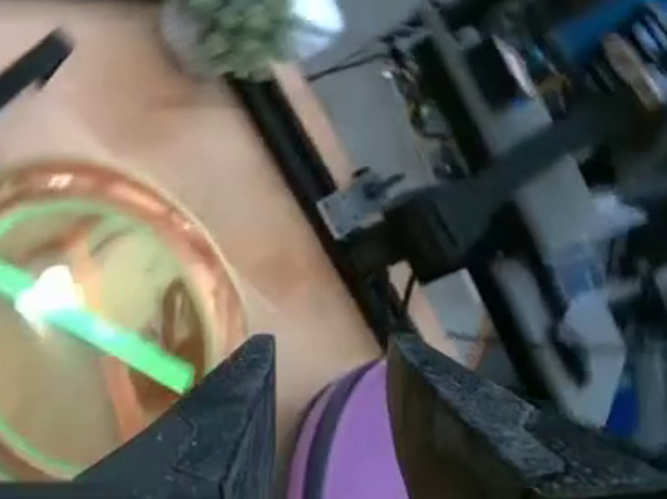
Getting the fingertips onto the purple plate near column 344, row 479 requires moving two centimetres right, thirteen centimetres down and twelve centimetres forward.
Along the tool axis, the green plate near column 75, row 328 sits beyond the tool tip by thirteen centimetres.
